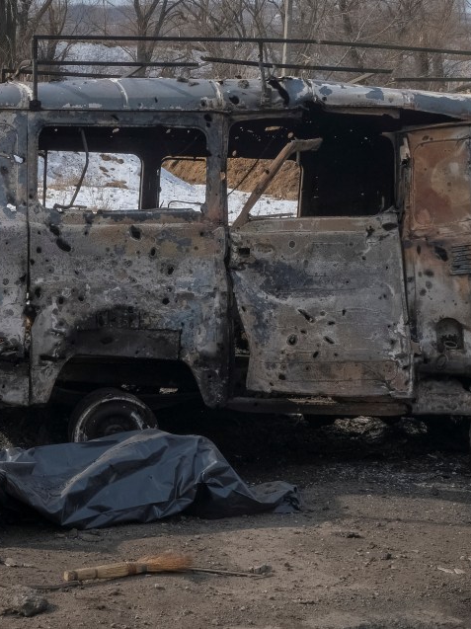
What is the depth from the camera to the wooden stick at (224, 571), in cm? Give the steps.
Edge pixels: (189, 570), (266, 576)
Real size parallel to the image plane ≈ 35.4 cm
Apparent size = √((266 − 189)² + (576 − 570)²) = 77 px
Focal length ≈ 1070 px
Depth = focal length × real size / apparent size = 1070 × 35.4 / 77 = 491.9 cm
